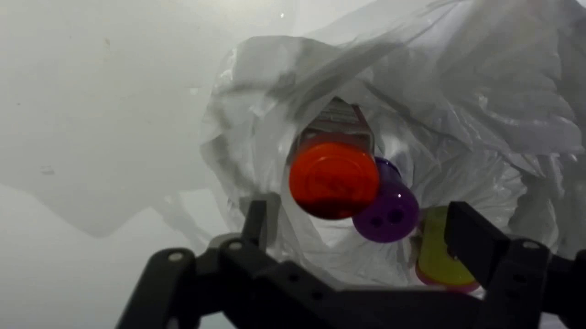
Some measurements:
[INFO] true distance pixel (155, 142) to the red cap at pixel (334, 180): 0.179 metres
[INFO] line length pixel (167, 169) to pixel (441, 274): 0.244 metres
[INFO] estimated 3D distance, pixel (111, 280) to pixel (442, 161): 0.341 metres
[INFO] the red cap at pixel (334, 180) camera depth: 0.164 metres
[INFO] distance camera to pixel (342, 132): 0.180 metres
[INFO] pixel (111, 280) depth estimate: 0.349 metres
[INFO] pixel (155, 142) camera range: 0.279 metres
